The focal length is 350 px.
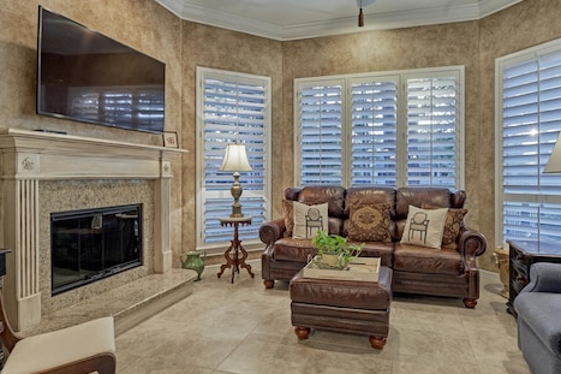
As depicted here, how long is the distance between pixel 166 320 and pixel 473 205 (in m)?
3.60

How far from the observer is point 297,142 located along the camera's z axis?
486 cm

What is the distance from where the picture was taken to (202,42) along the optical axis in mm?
4475

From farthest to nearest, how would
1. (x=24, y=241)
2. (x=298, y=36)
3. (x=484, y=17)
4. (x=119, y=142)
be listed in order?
1. (x=298, y=36)
2. (x=484, y=17)
3. (x=119, y=142)
4. (x=24, y=241)

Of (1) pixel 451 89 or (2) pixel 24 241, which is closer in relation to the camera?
(2) pixel 24 241

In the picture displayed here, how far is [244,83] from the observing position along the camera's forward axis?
471 cm

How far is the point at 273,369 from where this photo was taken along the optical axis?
7.40ft

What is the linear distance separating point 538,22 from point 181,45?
4.05 meters

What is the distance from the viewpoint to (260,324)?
9.68 ft

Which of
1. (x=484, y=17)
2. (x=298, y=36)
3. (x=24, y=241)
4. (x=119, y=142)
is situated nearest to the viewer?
(x=24, y=241)

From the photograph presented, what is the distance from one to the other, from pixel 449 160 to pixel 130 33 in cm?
389

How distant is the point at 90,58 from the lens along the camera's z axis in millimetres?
3016

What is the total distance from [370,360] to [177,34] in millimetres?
4088

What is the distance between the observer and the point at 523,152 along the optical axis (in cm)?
351

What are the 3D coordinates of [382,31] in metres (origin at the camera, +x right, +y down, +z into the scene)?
(1.36, -2.05, 4.43)

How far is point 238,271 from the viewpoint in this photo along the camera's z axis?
429 centimetres

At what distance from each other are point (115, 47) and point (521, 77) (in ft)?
13.4

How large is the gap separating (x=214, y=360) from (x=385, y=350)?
1183 mm

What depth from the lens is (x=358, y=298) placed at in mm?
2438

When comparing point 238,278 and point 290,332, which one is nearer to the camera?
point 290,332

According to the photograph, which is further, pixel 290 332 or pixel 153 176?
pixel 153 176

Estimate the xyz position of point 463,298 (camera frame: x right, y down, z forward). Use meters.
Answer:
(1.75, 1.07, 3.19)

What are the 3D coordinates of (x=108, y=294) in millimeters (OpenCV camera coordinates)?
(-1516, 952, 3267)
